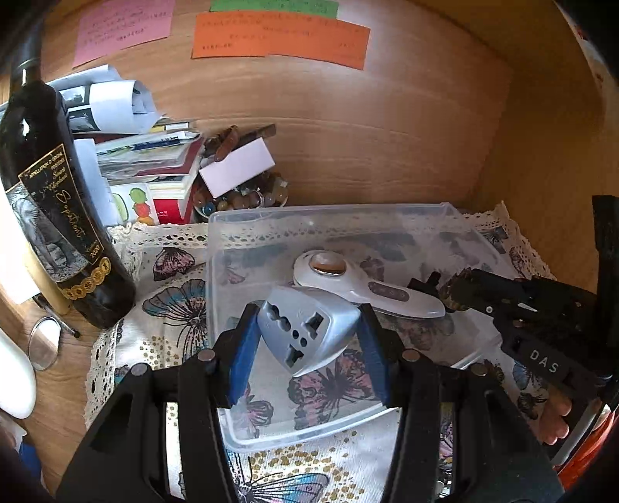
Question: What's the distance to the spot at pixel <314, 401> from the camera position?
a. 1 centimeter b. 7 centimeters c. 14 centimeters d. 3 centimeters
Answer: c

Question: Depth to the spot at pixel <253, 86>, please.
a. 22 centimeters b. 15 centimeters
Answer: a

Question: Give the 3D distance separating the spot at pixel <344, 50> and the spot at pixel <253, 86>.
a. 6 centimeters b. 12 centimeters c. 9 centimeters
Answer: b

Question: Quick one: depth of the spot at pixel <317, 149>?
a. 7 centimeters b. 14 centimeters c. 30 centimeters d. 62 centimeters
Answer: c

